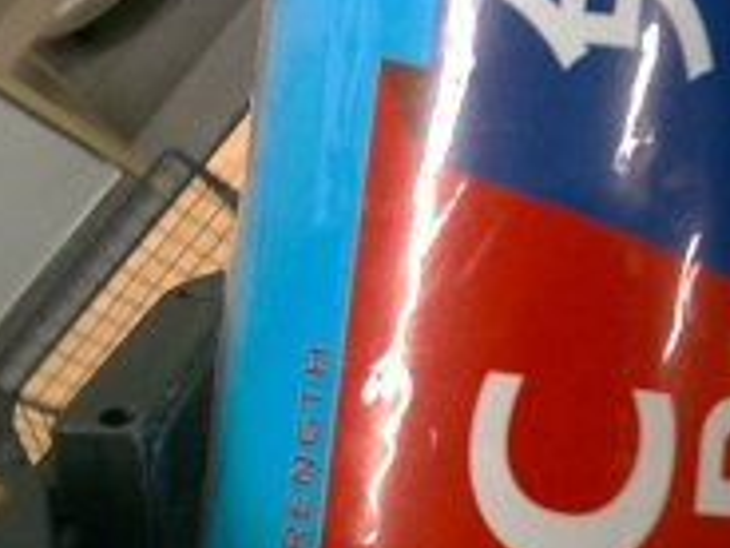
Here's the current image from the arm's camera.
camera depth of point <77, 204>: 142.8 cm
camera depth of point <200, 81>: 149.6 cm
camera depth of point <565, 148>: 6.0 cm
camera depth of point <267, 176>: 7.1 cm
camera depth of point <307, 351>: 6.5 cm
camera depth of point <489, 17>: 6.2 cm
